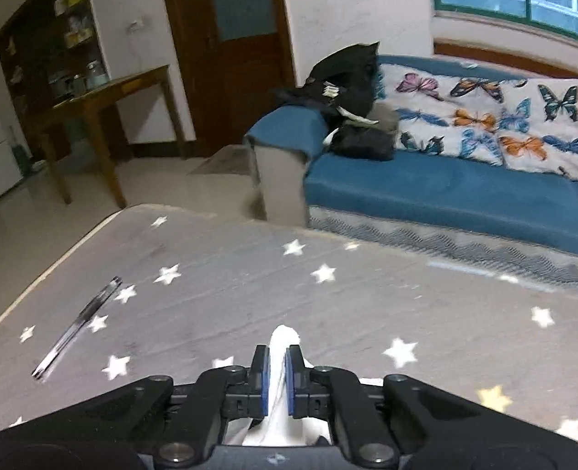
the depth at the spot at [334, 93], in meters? 1.289 meters.
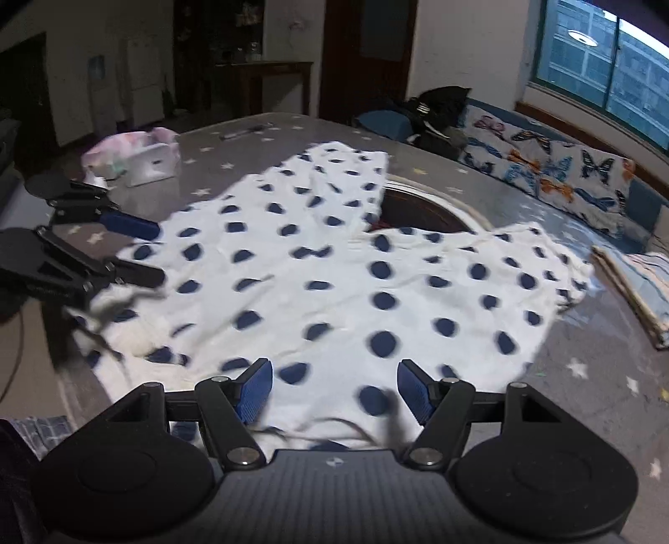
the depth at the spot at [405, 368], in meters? 0.117 meters.
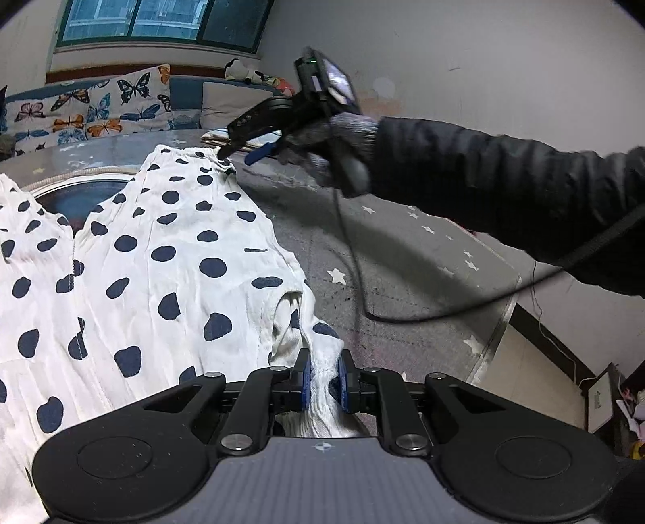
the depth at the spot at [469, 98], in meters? 1.377 meters.
